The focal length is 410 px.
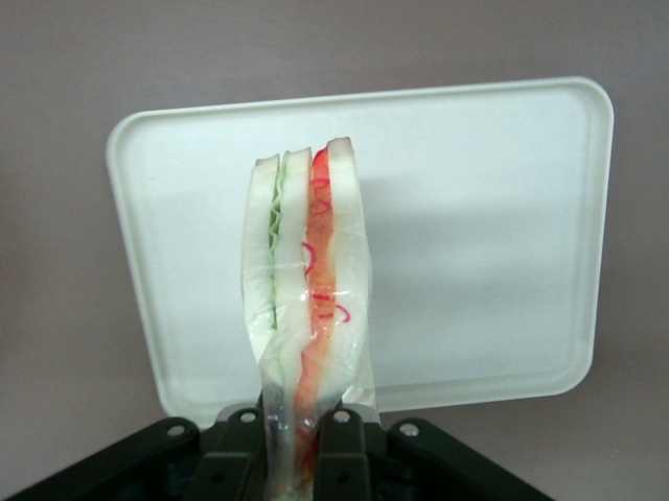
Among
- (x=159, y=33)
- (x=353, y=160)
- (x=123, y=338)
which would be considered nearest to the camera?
(x=353, y=160)

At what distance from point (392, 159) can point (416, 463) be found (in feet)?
0.822

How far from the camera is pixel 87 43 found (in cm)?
28.8

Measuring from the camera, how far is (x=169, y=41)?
289 millimetres

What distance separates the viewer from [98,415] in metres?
0.362

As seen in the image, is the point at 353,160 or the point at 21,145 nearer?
the point at 353,160

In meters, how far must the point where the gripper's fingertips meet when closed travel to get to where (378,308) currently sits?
0.187

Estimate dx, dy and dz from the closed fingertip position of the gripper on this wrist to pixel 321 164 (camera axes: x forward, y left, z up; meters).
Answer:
(0.017, -0.005, 0.093)

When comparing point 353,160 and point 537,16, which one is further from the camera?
point 537,16

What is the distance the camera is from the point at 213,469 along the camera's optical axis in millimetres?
89

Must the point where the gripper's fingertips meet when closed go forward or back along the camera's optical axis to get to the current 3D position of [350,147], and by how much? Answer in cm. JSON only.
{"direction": "forward", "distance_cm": 2.2}

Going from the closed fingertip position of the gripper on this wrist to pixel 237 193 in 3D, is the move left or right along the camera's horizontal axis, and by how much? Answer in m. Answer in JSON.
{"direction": "left", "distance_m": 0.066}

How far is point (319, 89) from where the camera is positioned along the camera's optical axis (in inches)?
11.84

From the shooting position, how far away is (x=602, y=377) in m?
0.371

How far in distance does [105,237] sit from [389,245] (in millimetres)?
228

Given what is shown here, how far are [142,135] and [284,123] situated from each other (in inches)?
4.20

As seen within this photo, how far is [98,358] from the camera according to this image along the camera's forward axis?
0.348 metres

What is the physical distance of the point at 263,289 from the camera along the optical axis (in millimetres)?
152

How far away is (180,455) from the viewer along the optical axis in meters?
0.104

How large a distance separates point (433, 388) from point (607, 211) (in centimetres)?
21.1

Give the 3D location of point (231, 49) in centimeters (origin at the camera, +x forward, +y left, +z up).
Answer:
(29.2, 7.7, 15.0)

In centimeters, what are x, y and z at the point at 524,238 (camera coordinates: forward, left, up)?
(33.4, -15.5, 1.4)

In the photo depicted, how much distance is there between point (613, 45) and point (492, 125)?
0.103m

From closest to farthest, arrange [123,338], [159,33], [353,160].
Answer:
[353,160] < [159,33] < [123,338]

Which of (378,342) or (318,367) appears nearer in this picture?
(318,367)

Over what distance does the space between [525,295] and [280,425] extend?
0.938ft

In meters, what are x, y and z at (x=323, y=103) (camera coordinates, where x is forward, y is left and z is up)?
(0.303, 0.010, 0.114)
